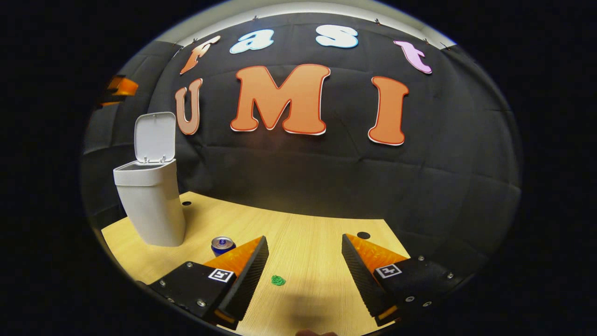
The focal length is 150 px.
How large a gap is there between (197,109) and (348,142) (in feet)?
2.046

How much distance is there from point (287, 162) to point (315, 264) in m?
0.361

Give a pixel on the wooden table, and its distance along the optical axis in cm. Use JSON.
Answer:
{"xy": [303, 219], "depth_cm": 52.9}

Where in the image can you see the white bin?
[149, 210]

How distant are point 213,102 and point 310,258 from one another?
70.0 centimetres

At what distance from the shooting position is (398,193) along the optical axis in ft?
1.547

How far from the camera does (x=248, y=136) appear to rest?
0.485 meters

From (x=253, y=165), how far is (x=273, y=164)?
78 mm

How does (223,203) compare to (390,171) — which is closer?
(390,171)

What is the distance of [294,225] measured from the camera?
19.08 inches

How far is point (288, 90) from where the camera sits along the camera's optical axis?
0.412m

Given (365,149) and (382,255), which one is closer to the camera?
(382,255)

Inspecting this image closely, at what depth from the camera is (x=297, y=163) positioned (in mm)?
493

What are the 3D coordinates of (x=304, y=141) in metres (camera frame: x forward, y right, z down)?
(0.461, 0.019, -0.110)

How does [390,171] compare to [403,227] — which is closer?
[390,171]

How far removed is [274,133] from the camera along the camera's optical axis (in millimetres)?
466

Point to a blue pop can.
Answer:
[222, 243]

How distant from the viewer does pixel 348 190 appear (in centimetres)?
50.0

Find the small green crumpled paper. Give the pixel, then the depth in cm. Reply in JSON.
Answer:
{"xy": [278, 280], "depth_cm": 23.5}

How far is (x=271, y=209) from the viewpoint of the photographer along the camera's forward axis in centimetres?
58.6

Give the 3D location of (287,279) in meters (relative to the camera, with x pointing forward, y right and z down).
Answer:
(0.242, -0.024, 0.260)
